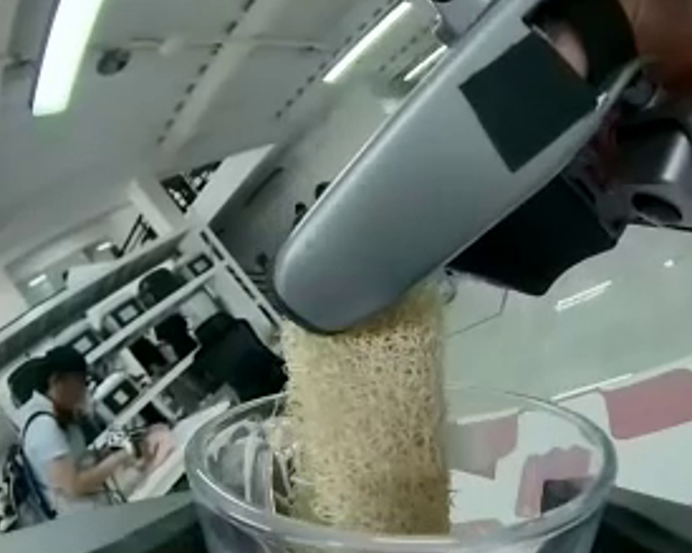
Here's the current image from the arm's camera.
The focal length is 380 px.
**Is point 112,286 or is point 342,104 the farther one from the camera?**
Point 342,104

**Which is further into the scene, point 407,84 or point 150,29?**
Point 407,84

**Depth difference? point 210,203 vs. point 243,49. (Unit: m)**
Roughly 2.30m

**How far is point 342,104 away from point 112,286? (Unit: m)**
Roughly 3.96m

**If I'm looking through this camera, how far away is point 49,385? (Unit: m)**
Roughly 1.44m

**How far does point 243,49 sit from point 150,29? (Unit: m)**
Roughly 0.88m

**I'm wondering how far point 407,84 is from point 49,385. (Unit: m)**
Roughly 5.94m

